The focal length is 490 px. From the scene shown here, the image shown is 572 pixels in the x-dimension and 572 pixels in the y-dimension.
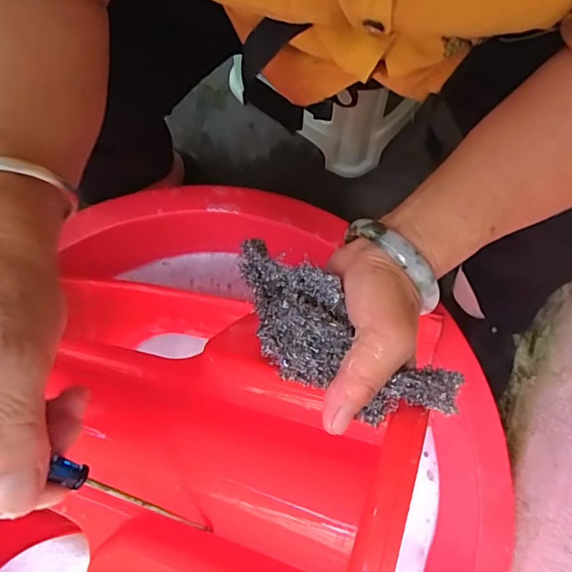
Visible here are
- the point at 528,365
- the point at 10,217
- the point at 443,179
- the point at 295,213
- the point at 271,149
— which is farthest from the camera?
the point at 271,149

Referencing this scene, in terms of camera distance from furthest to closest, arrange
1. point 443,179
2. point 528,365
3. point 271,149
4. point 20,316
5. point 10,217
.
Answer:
point 271,149 → point 528,365 → point 443,179 → point 10,217 → point 20,316

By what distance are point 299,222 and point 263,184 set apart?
0.23 meters

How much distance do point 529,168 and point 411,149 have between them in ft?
1.84

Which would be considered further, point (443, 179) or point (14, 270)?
point (443, 179)

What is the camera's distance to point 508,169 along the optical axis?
270 millimetres

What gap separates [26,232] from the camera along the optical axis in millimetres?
222

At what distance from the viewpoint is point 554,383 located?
59.9cm

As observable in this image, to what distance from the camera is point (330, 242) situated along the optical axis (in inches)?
23.53

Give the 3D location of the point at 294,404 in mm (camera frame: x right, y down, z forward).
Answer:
(5, 68, 278)

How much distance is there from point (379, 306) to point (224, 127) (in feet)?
2.19

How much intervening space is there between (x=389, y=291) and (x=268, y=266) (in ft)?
0.25

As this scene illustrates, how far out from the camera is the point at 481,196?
10.66 inches

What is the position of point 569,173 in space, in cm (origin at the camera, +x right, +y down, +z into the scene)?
(16.2, -6.4, 27.2)

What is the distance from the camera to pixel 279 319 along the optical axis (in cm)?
26.8

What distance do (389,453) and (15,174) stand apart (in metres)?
0.22

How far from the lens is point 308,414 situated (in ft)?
0.89

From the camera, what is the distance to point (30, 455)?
182mm

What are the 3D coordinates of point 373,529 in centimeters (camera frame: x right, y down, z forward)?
(3.7, 10.3, 20.2)

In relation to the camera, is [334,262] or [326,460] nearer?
[326,460]

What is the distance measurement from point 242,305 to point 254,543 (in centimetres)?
33.1

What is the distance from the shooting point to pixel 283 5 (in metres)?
0.29

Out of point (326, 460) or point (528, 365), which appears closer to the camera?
point (326, 460)
